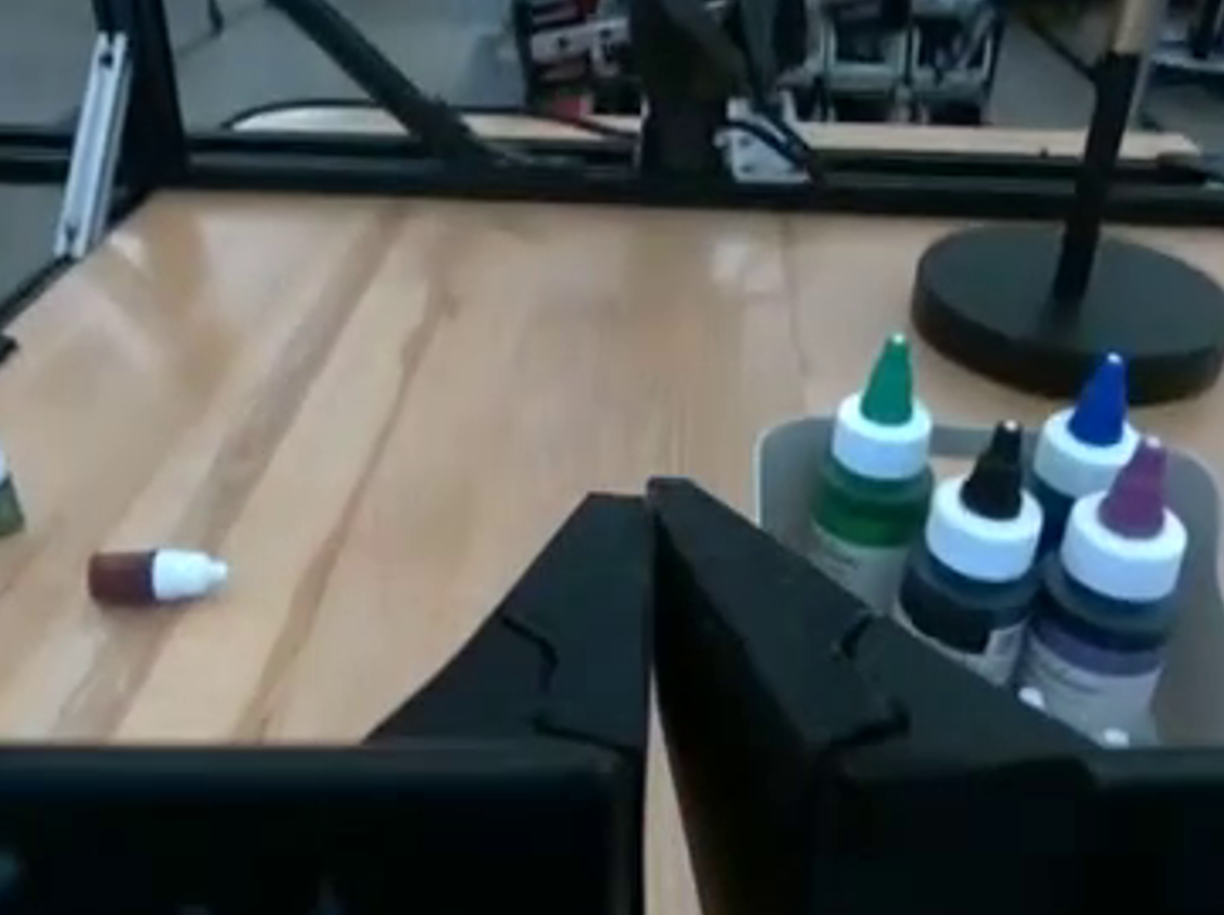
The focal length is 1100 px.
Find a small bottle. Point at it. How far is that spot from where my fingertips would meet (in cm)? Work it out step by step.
Where the fingertips would meet: at (643, 515), depth ≈ 10.9 cm
Small bottle: at (974, 567), depth ≈ 28.5 cm
Forward = object depth − fingertip depth = 28.5 − 10.9 = 17.6 cm
Right of the fingertips ≈ 10.4 cm
Down from the fingertips ≈ 4.4 cm
Straight-line distance = √(forward² + right² + down²) = √(17.6² + 10.4² + 4.4²) = 20.9 cm
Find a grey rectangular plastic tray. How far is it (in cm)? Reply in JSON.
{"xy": [1215, 709], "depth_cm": 30.7}
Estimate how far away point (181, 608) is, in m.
0.40
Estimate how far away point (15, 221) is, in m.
2.61
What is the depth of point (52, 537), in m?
0.43
